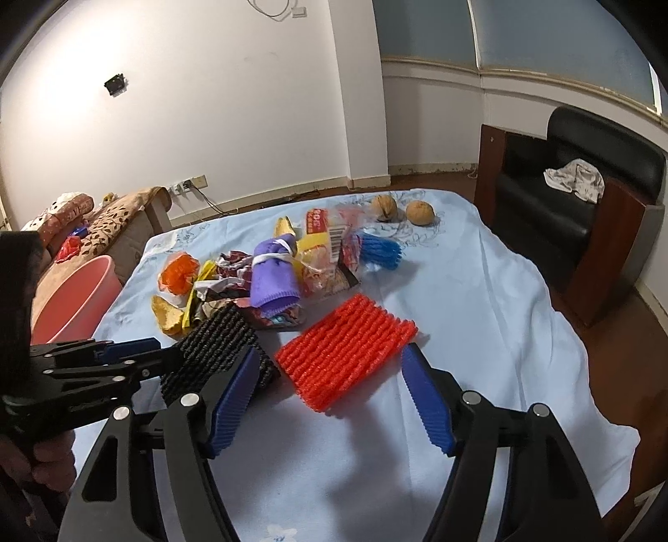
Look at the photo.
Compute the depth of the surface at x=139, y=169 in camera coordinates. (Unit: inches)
52.9 in
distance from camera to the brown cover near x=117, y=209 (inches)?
26.1 in
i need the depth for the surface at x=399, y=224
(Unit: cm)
32.7 cm
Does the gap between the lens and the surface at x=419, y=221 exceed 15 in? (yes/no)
No
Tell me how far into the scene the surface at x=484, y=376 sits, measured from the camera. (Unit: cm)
15.3 cm
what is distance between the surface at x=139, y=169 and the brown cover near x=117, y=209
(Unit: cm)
108.0 cm
